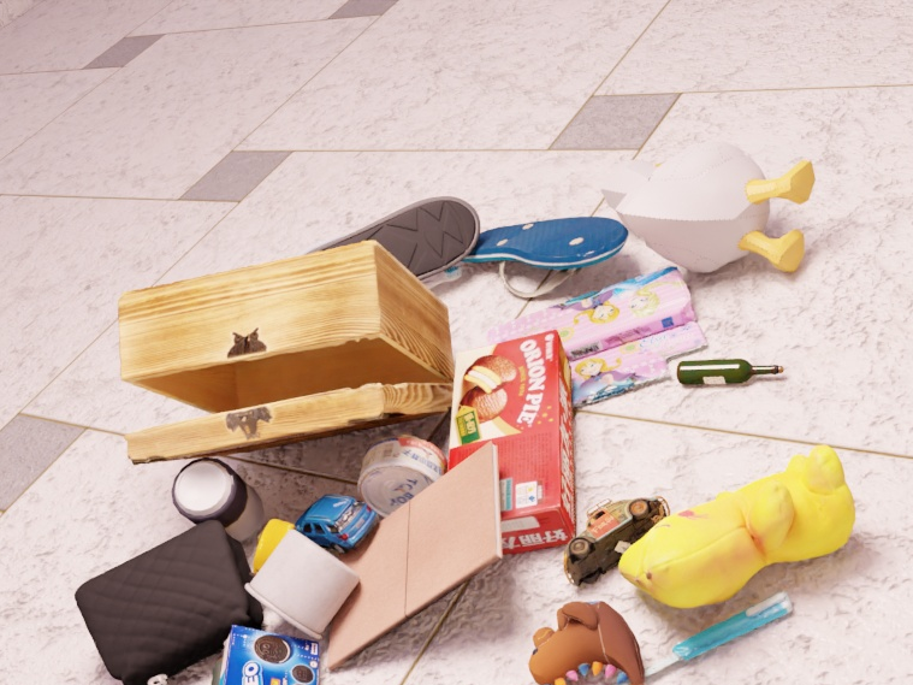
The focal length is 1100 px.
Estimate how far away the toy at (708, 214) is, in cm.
124.1
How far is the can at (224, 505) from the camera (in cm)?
111.9
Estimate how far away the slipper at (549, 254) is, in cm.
133.8
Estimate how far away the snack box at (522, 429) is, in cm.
108.6
